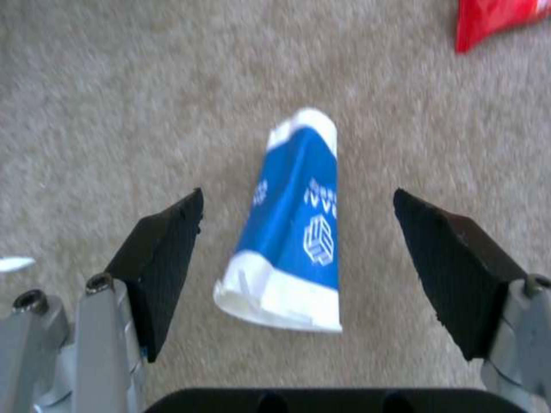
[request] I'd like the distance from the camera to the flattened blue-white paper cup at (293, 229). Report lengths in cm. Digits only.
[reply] 20.0
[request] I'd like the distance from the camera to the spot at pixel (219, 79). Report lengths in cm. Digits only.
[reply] 28.1
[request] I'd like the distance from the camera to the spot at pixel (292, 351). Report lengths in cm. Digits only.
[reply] 23.1
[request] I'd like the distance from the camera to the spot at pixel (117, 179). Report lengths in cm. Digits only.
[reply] 25.2
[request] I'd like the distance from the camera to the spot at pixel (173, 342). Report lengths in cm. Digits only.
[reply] 22.9
